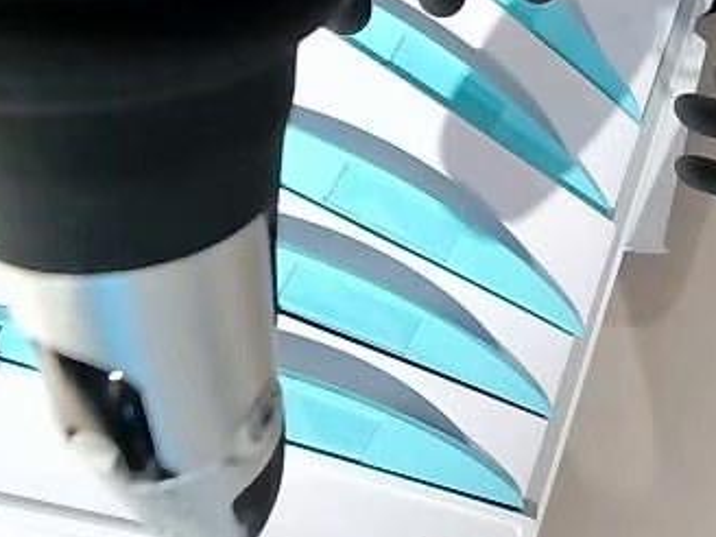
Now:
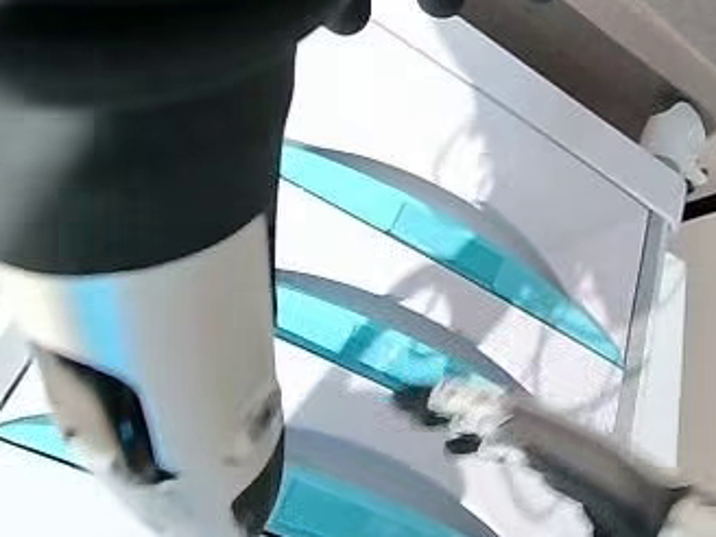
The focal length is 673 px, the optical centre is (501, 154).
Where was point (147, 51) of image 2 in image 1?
on the gripper
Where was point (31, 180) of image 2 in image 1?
on the gripper
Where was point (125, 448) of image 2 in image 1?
on the gripper
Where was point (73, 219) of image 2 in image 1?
on the gripper
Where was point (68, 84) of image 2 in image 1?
on the gripper
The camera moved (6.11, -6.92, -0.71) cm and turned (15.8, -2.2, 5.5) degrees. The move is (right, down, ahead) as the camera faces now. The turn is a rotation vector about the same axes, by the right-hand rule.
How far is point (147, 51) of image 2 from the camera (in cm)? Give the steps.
In image 1: it moves with the camera, so can't triangulate
Depth by eye ≈ 4.7 cm
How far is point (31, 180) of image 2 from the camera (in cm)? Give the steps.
In image 1: it moves with the camera, so can't triangulate
Depth by eye ≈ 5.0 cm
